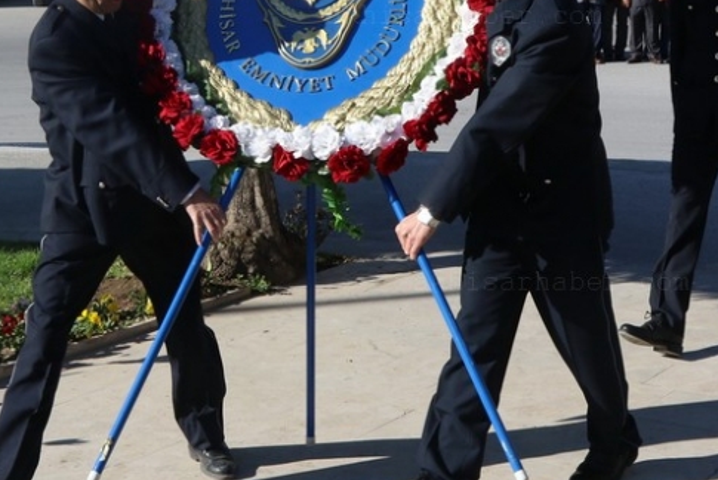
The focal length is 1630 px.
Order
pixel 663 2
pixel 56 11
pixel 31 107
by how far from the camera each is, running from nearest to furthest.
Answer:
pixel 56 11, pixel 31 107, pixel 663 2

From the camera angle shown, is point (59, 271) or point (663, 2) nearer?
point (59, 271)

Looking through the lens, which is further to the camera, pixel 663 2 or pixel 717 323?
pixel 663 2

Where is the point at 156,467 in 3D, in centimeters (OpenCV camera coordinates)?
(-70, 79, 564)

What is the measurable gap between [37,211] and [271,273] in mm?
2784

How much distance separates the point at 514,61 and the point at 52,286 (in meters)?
1.61

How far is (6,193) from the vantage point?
36.5ft

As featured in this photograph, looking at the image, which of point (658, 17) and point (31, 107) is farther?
point (658, 17)

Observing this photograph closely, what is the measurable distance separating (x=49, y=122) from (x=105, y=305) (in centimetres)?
233

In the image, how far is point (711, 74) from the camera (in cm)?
706

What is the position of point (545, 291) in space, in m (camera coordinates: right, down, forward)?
(0.59, 0.16, 5.23)

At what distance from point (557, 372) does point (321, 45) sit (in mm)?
2139

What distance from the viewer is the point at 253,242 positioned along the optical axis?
8185 mm

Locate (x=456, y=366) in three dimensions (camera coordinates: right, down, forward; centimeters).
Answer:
(31, 40, 525)

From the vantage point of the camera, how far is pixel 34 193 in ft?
36.4

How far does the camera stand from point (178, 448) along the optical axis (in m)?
5.83

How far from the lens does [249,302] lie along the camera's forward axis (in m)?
7.92

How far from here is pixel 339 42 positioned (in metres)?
5.15

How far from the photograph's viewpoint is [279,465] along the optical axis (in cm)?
567

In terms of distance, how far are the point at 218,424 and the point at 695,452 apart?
165 cm

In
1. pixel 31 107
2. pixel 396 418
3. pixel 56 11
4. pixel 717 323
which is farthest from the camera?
pixel 31 107

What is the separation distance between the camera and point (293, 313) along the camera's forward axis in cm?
769

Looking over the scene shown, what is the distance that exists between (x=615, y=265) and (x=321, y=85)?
157 inches
